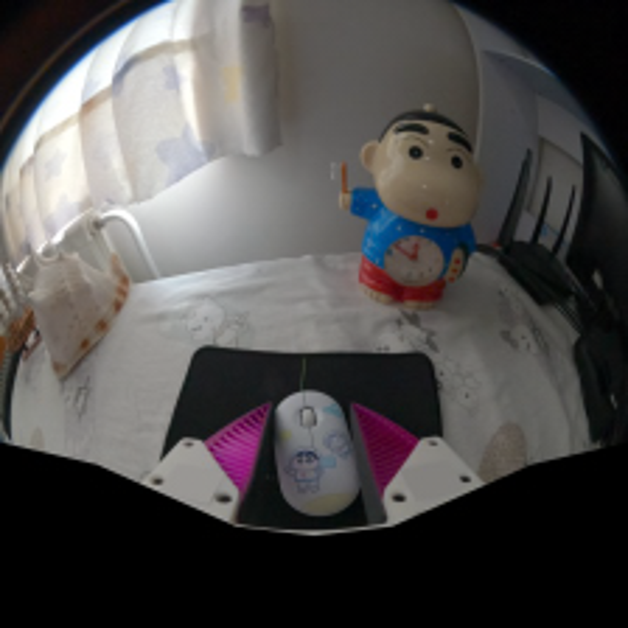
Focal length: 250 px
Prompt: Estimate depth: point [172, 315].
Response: About 11.1 in

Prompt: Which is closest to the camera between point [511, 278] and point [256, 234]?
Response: Point [511, 278]

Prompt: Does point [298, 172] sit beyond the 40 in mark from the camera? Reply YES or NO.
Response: NO

